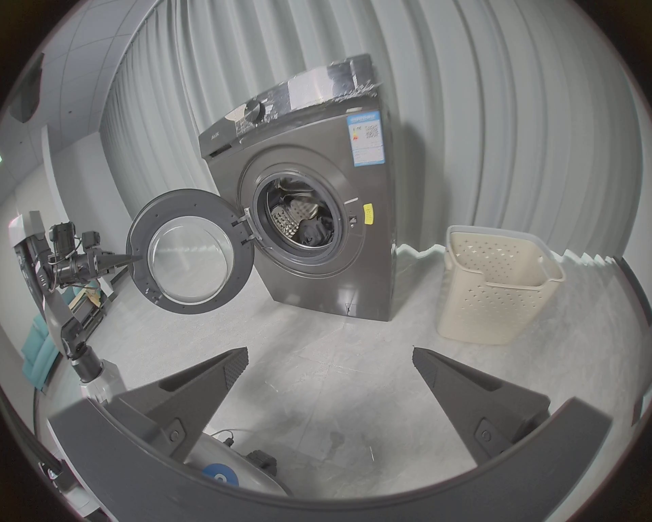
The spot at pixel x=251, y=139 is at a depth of 40.7 cm.
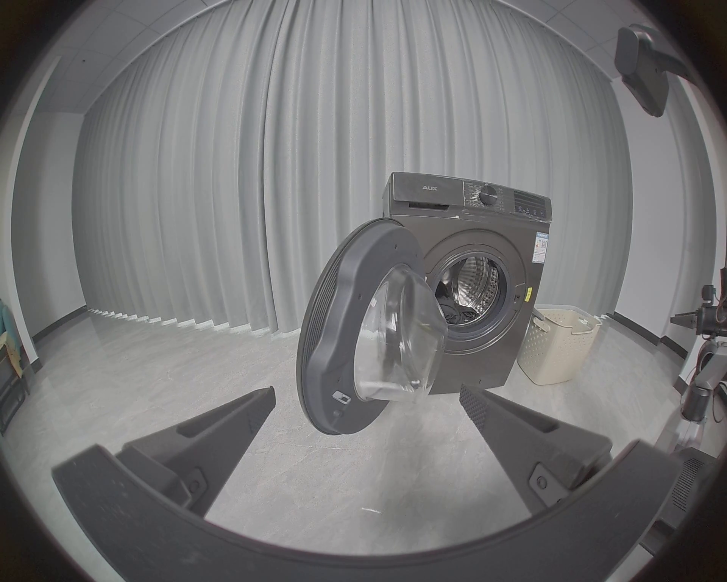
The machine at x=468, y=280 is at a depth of 87.5 cm.
